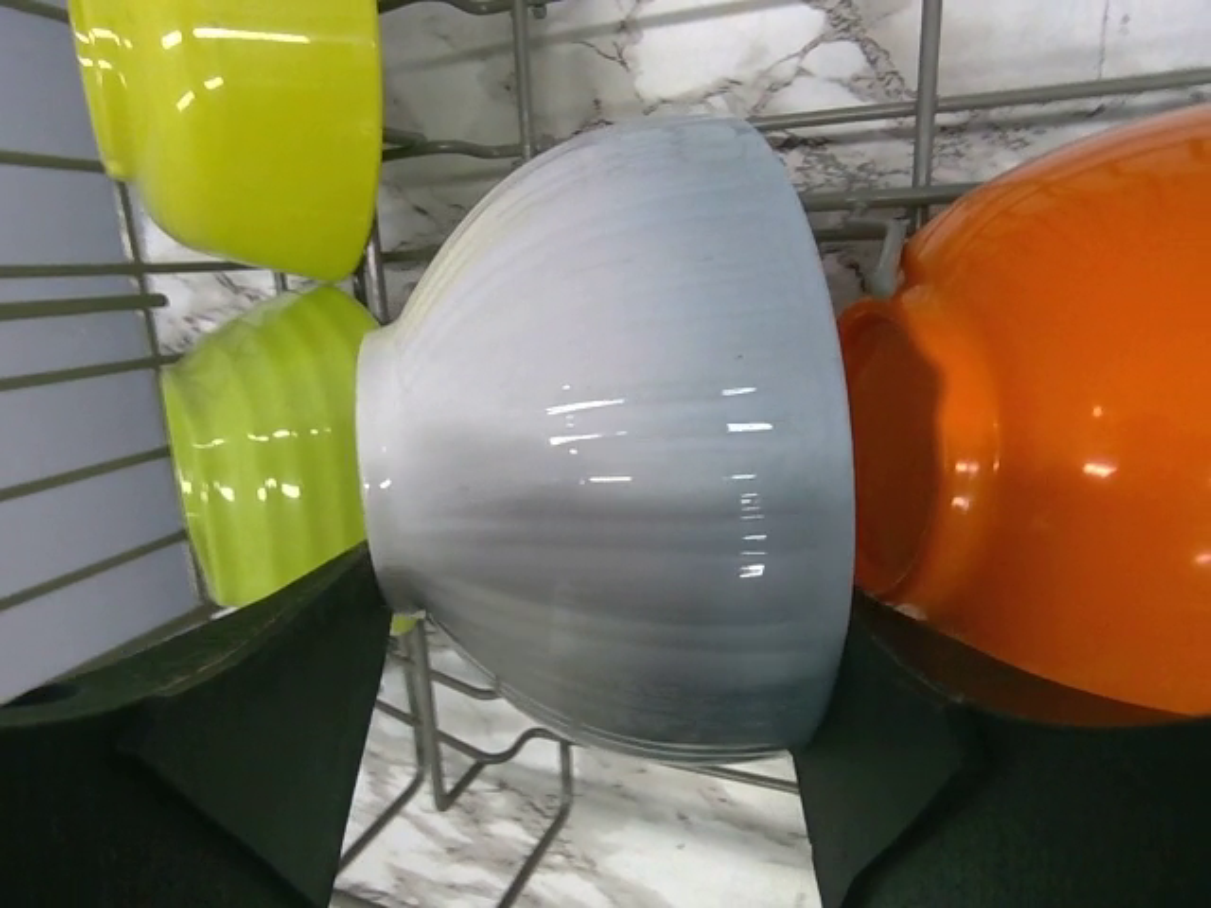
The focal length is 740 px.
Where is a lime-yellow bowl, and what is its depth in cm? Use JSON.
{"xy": [237, 108], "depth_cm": 16.0}
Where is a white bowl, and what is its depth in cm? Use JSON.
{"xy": [602, 417], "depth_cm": 10.2}
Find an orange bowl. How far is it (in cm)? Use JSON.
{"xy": [1028, 377], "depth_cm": 10.4}
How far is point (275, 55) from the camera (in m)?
0.157
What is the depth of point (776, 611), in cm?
10.0
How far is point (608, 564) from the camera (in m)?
0.104
